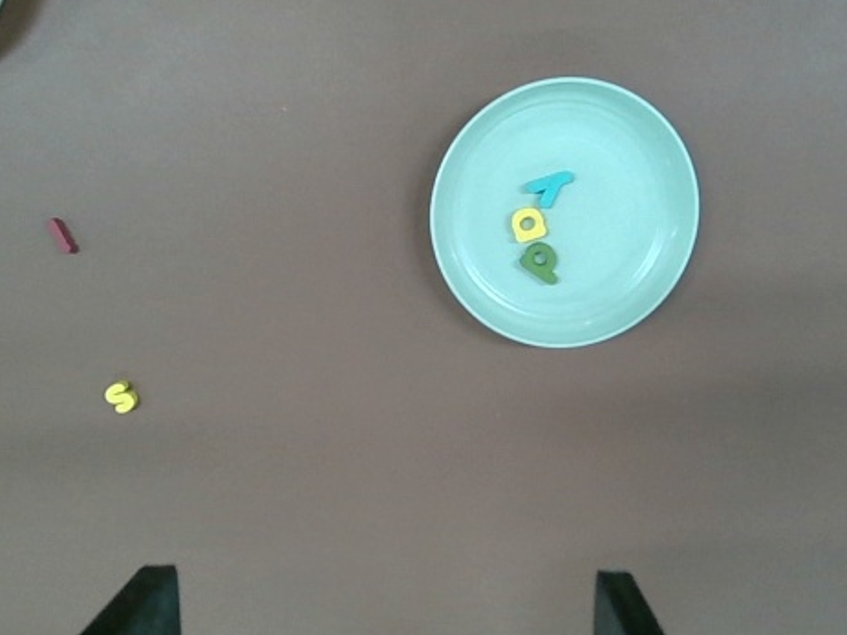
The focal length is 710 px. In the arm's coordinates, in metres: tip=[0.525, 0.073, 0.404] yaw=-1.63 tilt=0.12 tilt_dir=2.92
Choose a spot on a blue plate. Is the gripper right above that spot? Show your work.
Blue plate: at (624, 220)
Going straight down, the gripper lands at: (430, 284)
Error right in the image ≈ 0.150 m
Error up in the image ≈ 0.049 m
Image right, in the arm's axes = (cos(yaw), sin(yaw)) = (cos(-1.63), sin(-1.63)) = (-0.059, -0.998)
Image up, in the arm's axes = (-sin(yaw), cos(yaw)) = (0.998, -0.059)
Move = error right · image right + error up · image up = 0.150 · (-0.059, -0.998) + 0.049 · (0.998, -0.059) = (0.040, -0.153) m
Goal = tip + move = (0.525, 0.073) + (0.040, -0.153) = (0.565, -0.080) m
Distance to move = √(0.040² + (-0.153)²) = 0.158 m
Lined up (within 0.02 m)? 0.158 ≥ 0.02, so no
